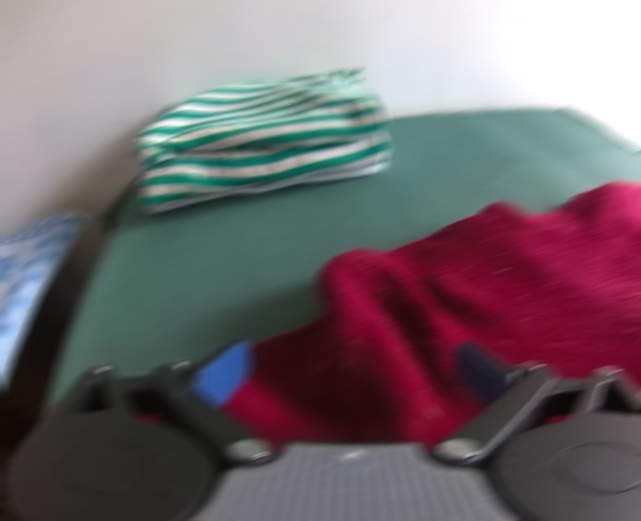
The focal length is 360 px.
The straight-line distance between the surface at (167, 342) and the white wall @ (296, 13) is 45.2 cm.
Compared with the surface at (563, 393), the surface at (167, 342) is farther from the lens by 11.0 cm.
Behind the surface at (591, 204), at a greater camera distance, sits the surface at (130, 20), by 10.2 cm.
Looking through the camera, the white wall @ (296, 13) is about 40.4 cm away.
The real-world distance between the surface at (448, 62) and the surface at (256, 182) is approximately 40.9 cm.
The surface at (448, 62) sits 48.8 cm from the camera.
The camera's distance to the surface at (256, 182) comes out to 31.2 cm.
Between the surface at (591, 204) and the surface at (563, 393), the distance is 26.6 cm.
